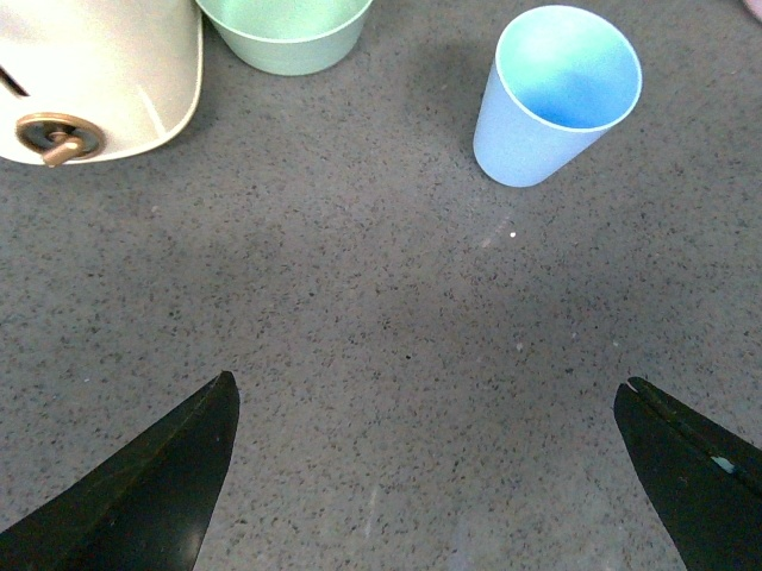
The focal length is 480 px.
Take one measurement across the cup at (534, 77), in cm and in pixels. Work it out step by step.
Real span ≈ 7.4 cm
Edge pixels: (501, 35), (586, 145)
Apparent span = √((586 − 501)² + (145 − 35)²) = 139 px
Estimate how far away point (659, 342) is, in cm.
29.2
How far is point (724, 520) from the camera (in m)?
0.074
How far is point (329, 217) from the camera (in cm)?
29.7
